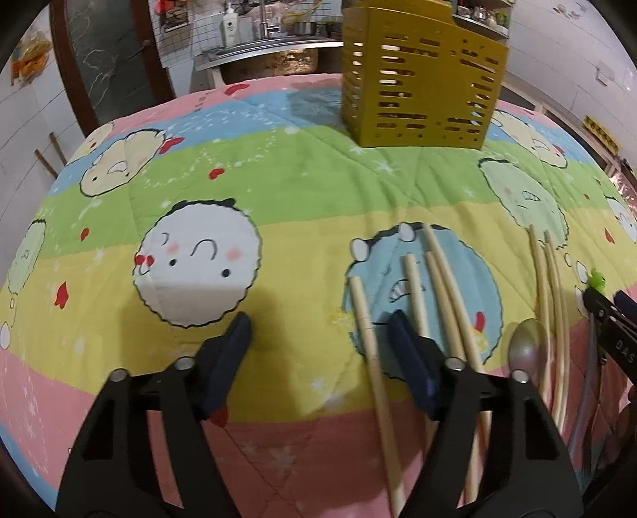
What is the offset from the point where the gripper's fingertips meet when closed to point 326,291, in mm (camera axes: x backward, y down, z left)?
(4, -15, -4)

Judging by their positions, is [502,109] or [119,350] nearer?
[119,350]

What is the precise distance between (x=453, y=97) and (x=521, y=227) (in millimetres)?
130

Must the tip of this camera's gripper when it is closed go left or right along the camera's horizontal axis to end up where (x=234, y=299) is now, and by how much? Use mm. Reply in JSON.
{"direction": "left", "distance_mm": 45}

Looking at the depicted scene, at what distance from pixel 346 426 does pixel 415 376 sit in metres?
0.040

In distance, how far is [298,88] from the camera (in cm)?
27.9

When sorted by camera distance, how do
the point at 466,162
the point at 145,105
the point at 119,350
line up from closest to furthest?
the point at 119,350 → the point at 466,162 → the point at 145,105

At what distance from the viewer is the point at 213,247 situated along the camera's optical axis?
144 mm

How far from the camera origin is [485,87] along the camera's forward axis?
0.154 meters

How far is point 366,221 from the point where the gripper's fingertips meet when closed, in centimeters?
6.6

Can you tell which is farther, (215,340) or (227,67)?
(227,67)

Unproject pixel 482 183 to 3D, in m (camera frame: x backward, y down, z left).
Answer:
(-0.172, -0.060, -0.141)

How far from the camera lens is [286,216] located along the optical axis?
15.6cm

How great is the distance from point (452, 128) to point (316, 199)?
0.164 m

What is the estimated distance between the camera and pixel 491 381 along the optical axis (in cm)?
6.3

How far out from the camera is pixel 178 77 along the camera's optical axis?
949mm

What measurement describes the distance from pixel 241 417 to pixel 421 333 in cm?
9.5

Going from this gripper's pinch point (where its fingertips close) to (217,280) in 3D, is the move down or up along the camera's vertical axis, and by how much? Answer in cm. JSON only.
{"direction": "up", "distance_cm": 1.9}

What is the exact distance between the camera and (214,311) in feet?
0.396

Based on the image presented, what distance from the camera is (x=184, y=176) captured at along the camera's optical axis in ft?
0.609

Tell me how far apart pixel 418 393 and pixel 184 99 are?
0.472 meters

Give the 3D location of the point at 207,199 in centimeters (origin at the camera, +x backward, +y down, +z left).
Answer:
(-16.8, -4.1, 8.3)

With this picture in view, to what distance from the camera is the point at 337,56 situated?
0.816 metres

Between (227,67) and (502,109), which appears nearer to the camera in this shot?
(502,109)

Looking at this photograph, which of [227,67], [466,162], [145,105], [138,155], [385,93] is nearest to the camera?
[385,93]

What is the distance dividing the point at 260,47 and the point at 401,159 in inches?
35.60

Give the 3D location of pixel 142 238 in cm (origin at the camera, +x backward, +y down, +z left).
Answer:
(-14.9, -1.2, 13.1)
